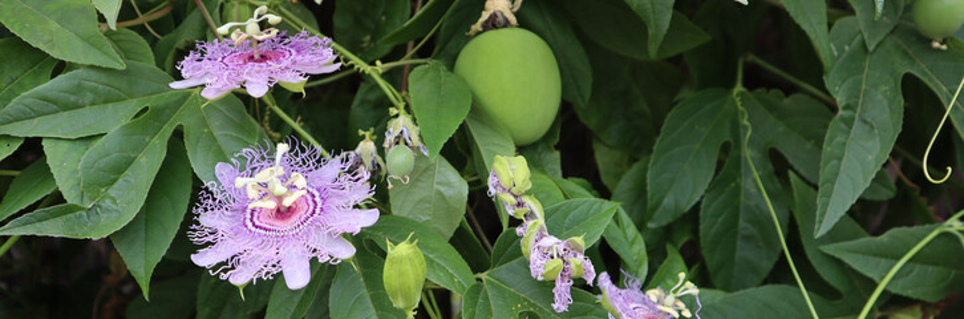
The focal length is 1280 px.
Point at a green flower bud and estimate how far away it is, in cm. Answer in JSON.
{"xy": [404, 274], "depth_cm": 46.3}
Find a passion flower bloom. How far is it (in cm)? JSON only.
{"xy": [279, 214], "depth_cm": 48.7}
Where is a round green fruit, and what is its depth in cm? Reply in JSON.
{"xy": [513, 80], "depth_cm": 55.3}
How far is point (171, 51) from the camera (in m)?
0.556
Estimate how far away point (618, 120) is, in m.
0.653
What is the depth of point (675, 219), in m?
0.627
